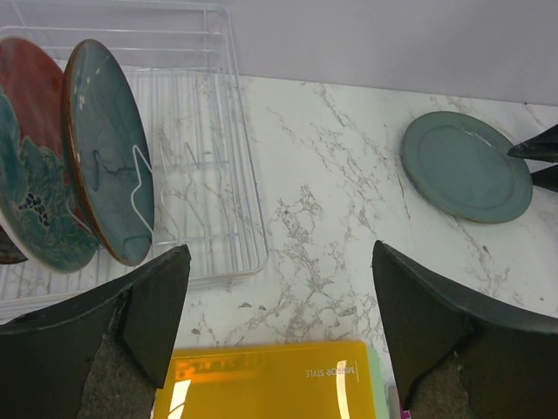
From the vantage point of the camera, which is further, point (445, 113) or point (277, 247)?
point (445, 113)

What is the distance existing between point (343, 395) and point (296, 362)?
0.059 meters

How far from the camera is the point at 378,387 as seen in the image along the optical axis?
0.369m

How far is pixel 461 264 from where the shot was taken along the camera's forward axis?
478 millimetres

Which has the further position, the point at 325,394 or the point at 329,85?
the point at 329,85

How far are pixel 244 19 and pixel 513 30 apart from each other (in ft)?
1.387

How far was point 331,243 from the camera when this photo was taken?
1.515 ft

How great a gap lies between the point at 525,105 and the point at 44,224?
32.39 inches

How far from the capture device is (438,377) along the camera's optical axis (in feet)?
0.281

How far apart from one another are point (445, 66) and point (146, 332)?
0.653 meters

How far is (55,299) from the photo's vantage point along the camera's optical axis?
14.72 inches

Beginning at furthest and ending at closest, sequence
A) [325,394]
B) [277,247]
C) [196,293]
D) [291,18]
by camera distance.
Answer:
[291,18] > [277,247] > [196,293] > [325,394]

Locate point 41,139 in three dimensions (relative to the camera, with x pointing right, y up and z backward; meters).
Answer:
(-0.237, 0.069, -0.329)

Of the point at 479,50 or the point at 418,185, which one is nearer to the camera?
the point at 418,185

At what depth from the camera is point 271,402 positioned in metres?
0.343

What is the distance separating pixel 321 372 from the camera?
36.0 cm

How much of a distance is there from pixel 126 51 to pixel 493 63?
615 millimetres

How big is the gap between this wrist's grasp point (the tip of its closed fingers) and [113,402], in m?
0.082

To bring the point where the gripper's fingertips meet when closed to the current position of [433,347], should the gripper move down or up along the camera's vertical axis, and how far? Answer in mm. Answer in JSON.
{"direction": "down", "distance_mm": 17}

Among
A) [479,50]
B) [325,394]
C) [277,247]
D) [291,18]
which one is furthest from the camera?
[479,50]

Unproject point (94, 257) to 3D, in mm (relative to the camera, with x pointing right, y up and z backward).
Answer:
(-225, -56, -403)

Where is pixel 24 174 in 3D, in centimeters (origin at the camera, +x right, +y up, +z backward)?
(-22.7, 3.2, -29.5)

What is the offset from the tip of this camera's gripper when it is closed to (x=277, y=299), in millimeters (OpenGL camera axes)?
(-6, -89, -264)

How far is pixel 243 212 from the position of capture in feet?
1.518

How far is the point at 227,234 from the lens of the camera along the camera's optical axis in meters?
0.441

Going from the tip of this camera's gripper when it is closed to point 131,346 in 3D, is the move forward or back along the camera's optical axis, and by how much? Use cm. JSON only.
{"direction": "back", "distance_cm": 5.6}

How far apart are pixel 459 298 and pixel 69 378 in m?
0.090
